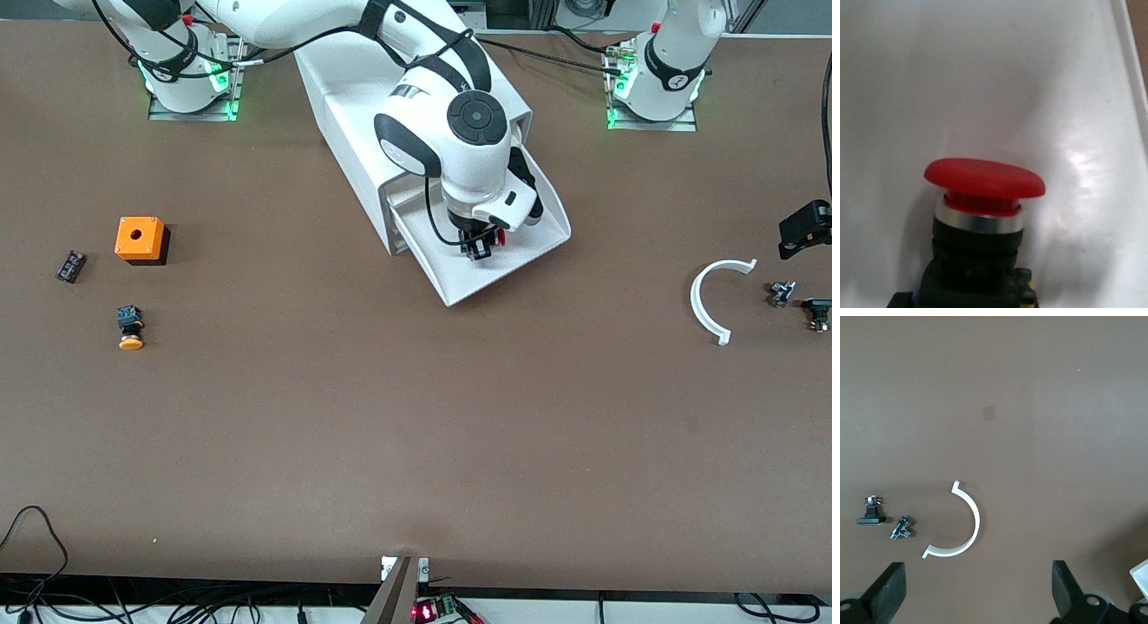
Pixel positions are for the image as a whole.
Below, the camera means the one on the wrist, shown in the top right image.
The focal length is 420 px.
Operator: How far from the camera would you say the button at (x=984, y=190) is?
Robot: 5.1 inches
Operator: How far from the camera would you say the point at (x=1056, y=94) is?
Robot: 6.0 inches
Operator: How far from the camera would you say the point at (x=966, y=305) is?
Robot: 5.1 inches
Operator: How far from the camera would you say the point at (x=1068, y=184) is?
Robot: 6.0 inches
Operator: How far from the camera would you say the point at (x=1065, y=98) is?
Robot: 6.0 inches
